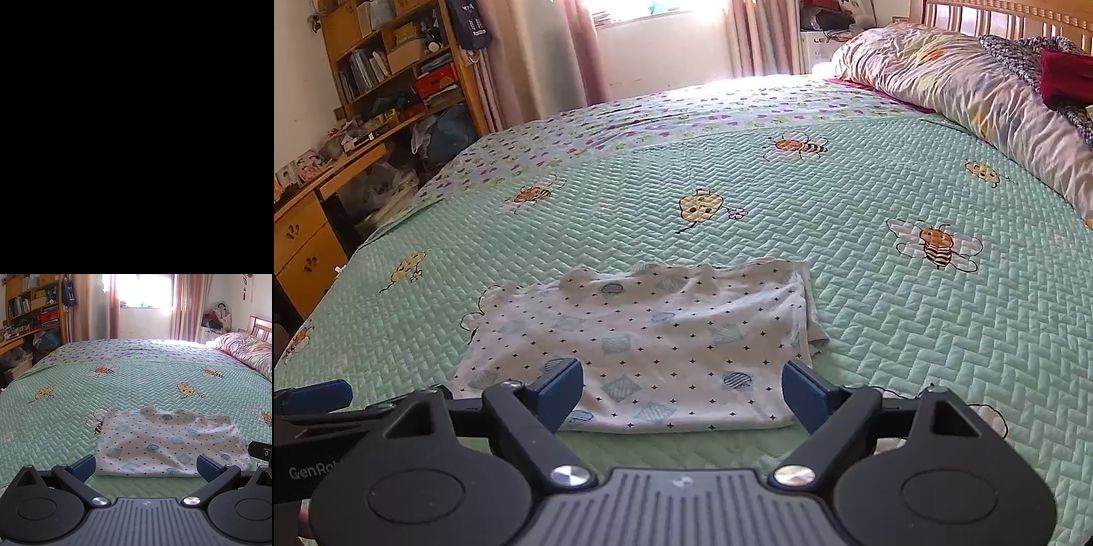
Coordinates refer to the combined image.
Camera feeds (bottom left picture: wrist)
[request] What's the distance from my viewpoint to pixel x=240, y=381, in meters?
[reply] It's 0.706 meters away.
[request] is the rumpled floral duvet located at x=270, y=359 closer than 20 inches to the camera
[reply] no
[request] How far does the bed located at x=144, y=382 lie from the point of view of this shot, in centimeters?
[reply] Looks like 62.9 centimeters.
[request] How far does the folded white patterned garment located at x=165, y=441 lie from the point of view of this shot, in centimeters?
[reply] Around 35.2 centimeters.
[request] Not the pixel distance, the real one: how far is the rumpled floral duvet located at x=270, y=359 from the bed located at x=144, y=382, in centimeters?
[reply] ~93.5 centimeters
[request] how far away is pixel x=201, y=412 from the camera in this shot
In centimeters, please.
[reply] Maybe 47.0 centimeters.
